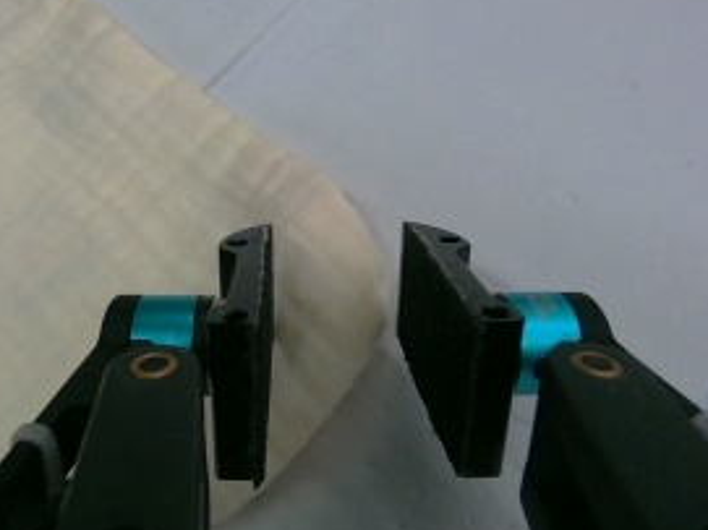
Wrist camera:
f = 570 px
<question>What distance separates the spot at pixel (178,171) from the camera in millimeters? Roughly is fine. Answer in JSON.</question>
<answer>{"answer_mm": 140}</answer>
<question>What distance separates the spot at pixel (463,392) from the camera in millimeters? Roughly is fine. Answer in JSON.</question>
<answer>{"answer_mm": 77}</answer>
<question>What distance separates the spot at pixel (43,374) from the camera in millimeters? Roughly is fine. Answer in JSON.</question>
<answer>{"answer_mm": 120}</answer>
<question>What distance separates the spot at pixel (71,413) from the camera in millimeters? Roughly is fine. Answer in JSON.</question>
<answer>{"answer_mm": 66}</answer>
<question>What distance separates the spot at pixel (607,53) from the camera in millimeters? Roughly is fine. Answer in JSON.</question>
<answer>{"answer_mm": 143}</answer>
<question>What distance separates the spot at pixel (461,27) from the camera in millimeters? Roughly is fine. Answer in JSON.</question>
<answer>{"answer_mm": 151}</answer>
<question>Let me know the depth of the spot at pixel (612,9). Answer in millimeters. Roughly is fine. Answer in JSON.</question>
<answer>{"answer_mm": 149}</answer>
